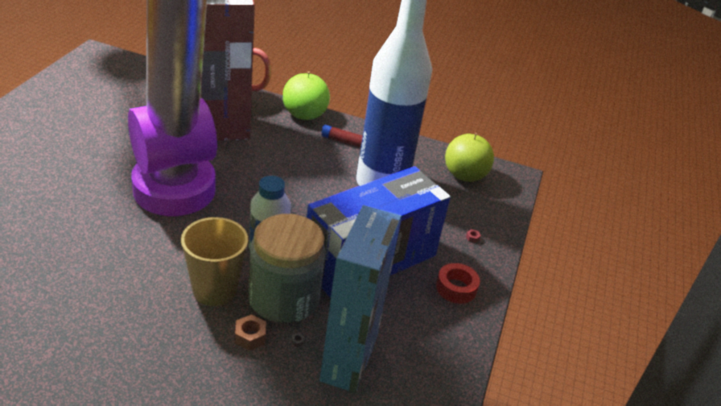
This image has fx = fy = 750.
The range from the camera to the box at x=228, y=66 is 103.6 cm.
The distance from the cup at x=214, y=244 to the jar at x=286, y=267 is 11.9 cm.
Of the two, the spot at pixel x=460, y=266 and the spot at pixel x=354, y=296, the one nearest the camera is the spot at pixel x=354, y=296.
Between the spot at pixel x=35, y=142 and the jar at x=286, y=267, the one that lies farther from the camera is the spot at pixel x=35, y=142.
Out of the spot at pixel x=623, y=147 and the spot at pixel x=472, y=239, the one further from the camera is the spot at pixel x=623, y=147.
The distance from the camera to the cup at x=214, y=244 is 86.9 cm.
